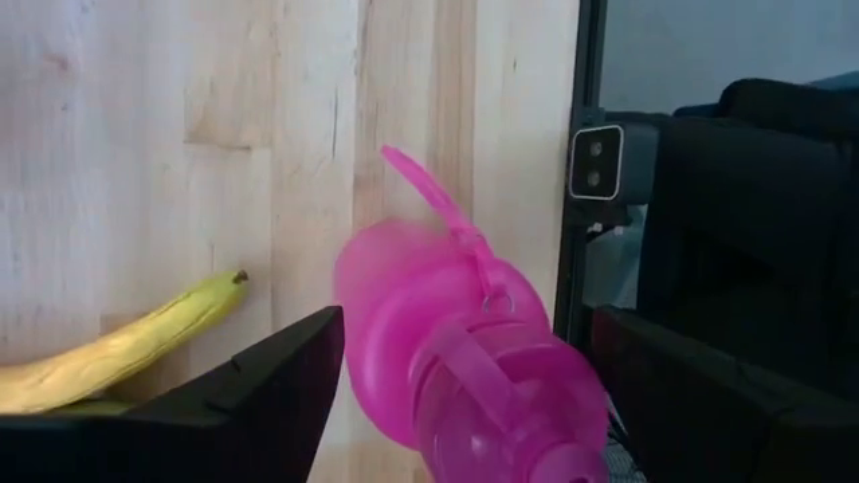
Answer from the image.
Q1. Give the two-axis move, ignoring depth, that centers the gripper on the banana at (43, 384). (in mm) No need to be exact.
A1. 189 to the left / 72 down

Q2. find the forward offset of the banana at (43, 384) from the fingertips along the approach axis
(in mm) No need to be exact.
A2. 66

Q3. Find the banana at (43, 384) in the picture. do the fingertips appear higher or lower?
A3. higher

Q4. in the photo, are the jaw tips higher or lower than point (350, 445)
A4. higher

